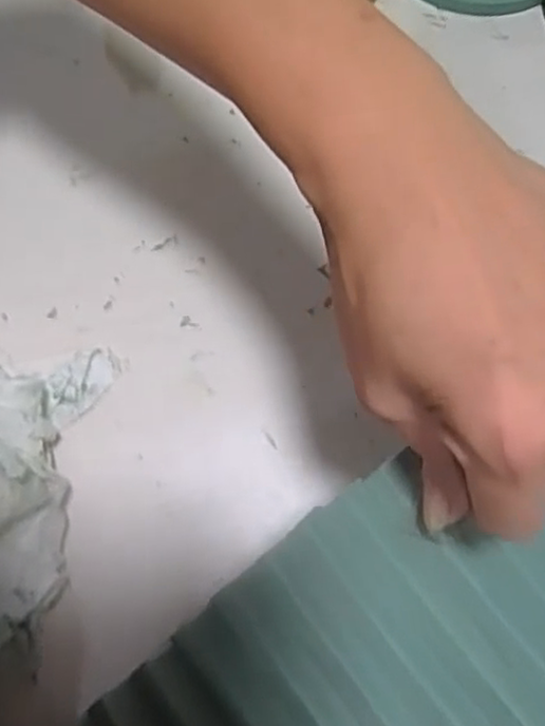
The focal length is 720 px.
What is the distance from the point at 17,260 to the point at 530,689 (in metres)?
0.32

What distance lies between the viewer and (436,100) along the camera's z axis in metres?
0.19

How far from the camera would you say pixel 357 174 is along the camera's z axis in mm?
184

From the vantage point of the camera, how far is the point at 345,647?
0.24 m

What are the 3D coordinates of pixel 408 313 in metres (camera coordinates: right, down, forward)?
(0.033, -0.013, 0.177)

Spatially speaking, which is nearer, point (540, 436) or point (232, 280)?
point (540, 436)

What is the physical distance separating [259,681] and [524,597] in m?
0.09

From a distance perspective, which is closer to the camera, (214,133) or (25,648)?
(25,648)

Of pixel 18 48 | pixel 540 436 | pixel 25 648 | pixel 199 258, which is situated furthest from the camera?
pixel 18 48

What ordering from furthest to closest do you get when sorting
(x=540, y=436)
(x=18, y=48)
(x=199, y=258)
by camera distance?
(x=18, y=48) > (x=199, y=258) > (x=540, y=436)

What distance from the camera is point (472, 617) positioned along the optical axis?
0.805 ft

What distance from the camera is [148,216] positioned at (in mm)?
422

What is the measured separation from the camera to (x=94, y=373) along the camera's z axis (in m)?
0.39

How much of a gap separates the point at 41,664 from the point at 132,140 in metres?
0.29

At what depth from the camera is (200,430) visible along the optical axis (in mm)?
384

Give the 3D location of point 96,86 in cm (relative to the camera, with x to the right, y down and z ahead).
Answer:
(-11.6, -18.3, 44.9)

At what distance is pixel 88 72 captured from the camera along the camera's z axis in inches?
17.74

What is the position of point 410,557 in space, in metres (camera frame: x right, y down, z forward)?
(0.044, 0.060, 0.248)

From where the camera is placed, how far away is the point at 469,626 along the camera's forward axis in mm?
245

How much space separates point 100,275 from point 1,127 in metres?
0.13

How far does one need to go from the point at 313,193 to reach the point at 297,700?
153 millimetres

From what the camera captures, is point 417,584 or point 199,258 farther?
point 199,258

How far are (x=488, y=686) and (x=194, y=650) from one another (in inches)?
3.55
